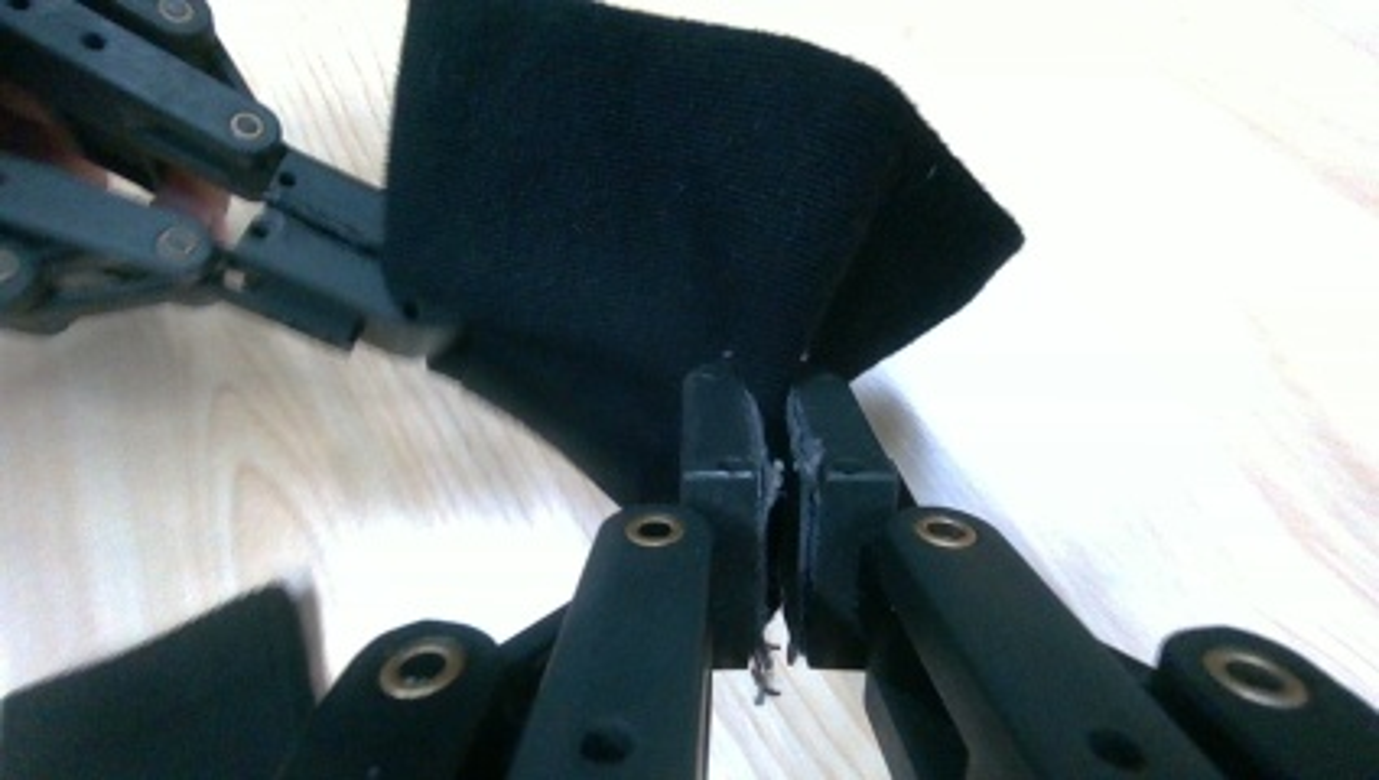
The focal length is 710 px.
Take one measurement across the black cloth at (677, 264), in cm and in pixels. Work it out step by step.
Actual size ≈ 9.9 cm
Endpoints: (387, 212), (950, 314)
Size in pixels = √((950 − 387)² + (314 − 212)²) = 572 px
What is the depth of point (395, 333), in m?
0.13
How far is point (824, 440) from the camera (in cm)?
8.2
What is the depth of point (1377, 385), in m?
0.15
